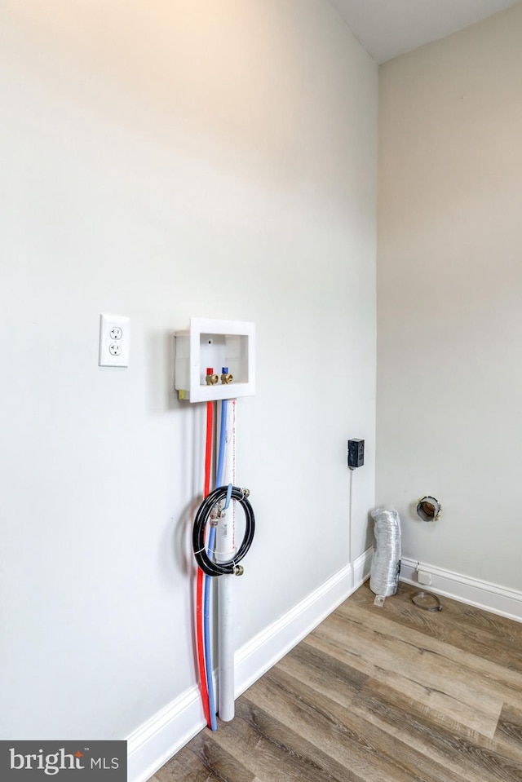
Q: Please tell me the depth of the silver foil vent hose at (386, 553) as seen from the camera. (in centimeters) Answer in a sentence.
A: The z-distance from the camera to the silver foil vent hose at (386, 553) is 199.6 centimeters.
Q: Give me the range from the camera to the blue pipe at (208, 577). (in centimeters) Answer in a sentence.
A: From the viewpoint of this photo, the blue pipe at (208, 577) is 133.9 centimeters away.
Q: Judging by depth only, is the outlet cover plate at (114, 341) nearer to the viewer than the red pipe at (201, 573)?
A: Yes.
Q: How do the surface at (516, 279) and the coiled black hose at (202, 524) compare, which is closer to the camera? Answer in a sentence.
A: The surface at (516, 279) and the coiled black hose at (202, 524) differ in depth, and the closer of them is the coiled black hose at (202, 524).
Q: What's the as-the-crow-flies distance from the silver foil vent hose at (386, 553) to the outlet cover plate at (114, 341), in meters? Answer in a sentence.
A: Between the silver foil vent hose at (386, 553) and the outlet cover plate at (114, 341), the distance is 1.420 meters.
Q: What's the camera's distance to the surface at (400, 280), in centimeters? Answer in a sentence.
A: Looking through the camera, the surface at (400, 280) is about 208.5 centimeters away.
